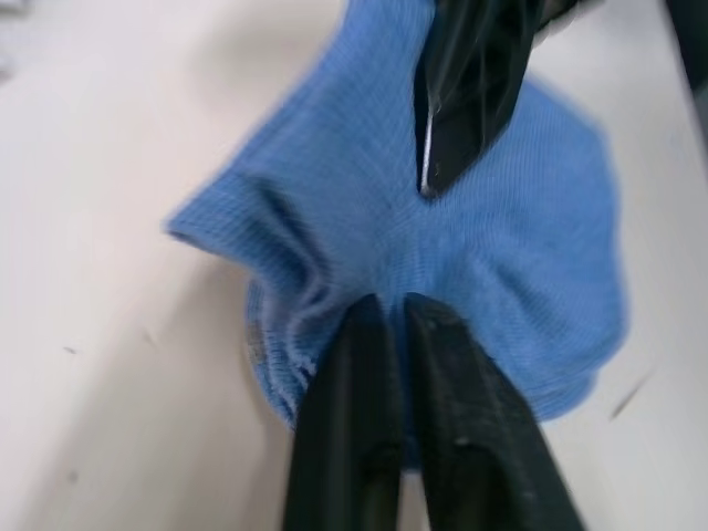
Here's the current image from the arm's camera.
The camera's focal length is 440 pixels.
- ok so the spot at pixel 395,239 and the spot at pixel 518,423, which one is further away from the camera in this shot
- The spot at pixel 395,239.
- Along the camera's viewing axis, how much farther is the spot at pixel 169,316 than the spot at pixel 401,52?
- About 2.4 centimeters.
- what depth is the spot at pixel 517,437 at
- About 6.0 centimeters.
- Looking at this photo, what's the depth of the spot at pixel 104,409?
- About 10.9 centimeters.
